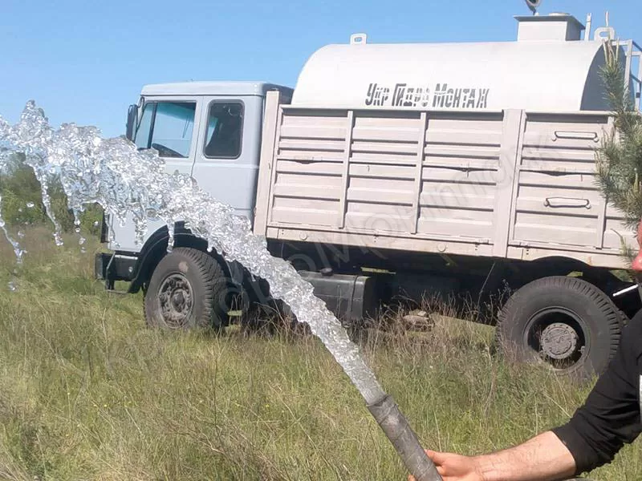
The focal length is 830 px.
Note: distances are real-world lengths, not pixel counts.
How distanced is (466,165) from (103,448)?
13.6 ft

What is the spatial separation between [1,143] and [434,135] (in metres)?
3.77

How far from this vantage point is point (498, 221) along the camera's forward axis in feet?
23.3

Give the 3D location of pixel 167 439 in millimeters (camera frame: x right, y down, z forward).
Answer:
(-786, 1020, 4223)

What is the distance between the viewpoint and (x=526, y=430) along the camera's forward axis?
5.00 m

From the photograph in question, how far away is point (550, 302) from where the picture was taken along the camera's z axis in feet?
22.8

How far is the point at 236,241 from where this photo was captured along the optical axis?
17.9 feet

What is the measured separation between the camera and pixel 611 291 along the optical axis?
7012mm

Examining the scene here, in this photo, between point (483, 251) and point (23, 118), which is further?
point (483, 251)

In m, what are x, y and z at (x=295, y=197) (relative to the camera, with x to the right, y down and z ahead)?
(-0.25, -0.42, 8.05)

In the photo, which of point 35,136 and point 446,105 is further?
point 446,105

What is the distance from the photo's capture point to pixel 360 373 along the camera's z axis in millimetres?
2941

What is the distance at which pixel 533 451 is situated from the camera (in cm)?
267

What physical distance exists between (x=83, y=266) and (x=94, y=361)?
27.4 ft

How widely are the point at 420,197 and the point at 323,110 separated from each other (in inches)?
51.8

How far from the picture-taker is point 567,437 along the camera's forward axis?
2.68 meters

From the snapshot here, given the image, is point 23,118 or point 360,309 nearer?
point 23,118

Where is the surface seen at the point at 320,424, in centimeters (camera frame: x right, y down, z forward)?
(0, 106, 477)

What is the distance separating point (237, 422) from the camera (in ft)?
15.3

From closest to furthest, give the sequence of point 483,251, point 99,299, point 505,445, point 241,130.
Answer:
point 505,445, point 483,251, point 241,130, point 99,299

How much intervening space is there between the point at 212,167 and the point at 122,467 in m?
5.00

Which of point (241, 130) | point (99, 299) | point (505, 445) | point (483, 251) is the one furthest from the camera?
point (99, 299)

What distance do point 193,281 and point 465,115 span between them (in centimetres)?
325
